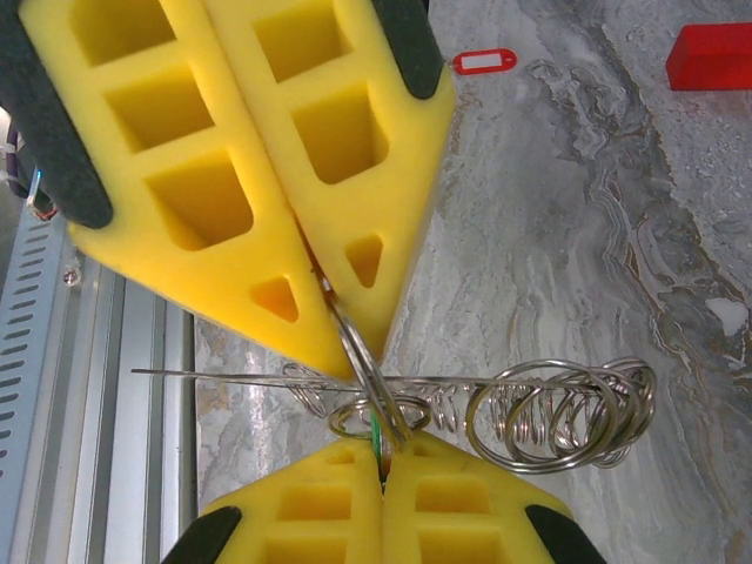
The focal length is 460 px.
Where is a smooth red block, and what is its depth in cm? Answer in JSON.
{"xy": [711, 55], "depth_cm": 29.0}
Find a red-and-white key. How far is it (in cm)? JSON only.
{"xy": [495, 59], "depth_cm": 35.6}
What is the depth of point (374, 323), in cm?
6.0
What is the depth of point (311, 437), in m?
0.24
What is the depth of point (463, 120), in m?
0.33
